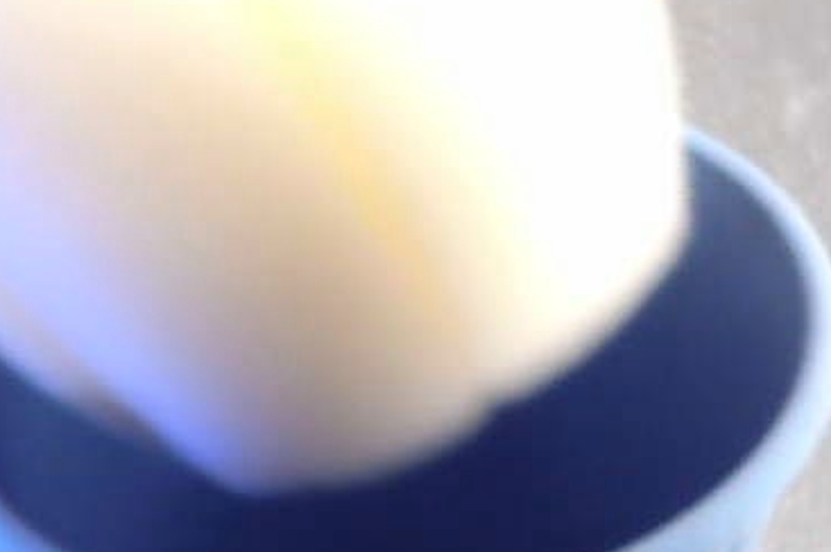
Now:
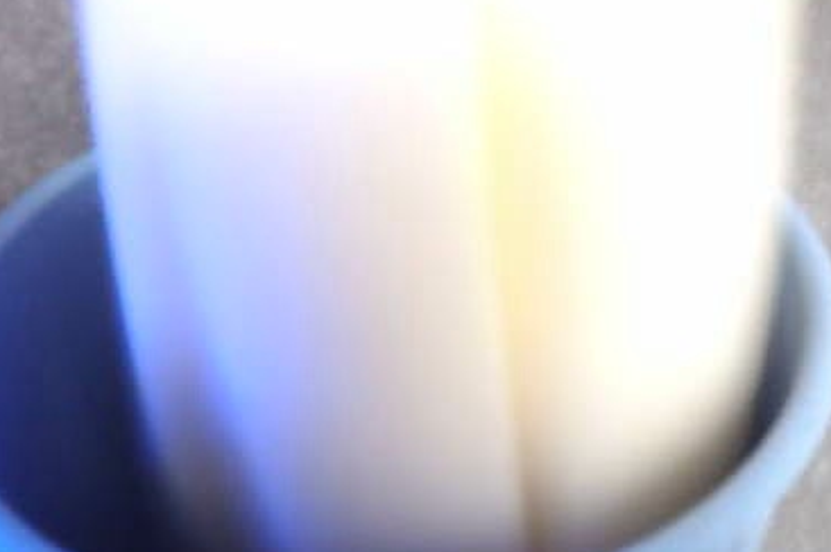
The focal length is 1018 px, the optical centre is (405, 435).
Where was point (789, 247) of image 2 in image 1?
moved
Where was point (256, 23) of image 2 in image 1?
out of view
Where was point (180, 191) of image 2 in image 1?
out of view
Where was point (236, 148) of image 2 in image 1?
out of view
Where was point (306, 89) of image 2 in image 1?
out of view
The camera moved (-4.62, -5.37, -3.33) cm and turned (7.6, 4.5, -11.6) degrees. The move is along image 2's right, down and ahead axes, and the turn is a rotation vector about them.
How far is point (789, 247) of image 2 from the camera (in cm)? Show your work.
Same point in image 1: it moved, so can't triangulate
Depth ≈ 10.8 cm
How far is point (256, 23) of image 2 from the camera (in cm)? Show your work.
Same point in image 1: out of view, so can't triangulate
Depth ≈ 10.4 cm
